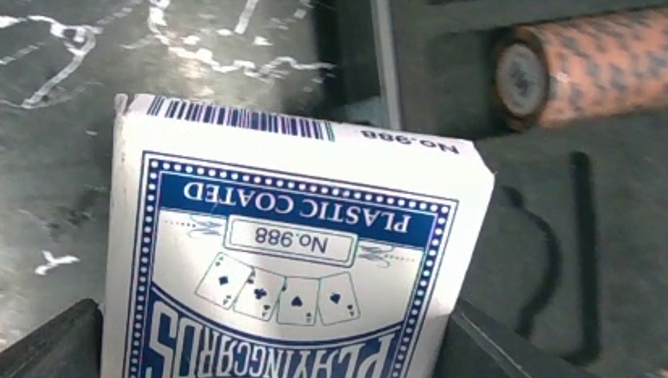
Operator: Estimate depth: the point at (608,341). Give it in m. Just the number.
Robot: 0.30
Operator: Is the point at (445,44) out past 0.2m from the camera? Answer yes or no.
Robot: yes
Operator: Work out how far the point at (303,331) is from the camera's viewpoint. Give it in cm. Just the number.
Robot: 13
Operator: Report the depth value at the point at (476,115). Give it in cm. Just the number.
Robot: 29
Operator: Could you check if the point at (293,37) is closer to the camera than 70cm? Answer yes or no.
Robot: yes
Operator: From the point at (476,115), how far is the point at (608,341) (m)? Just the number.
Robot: 0.11
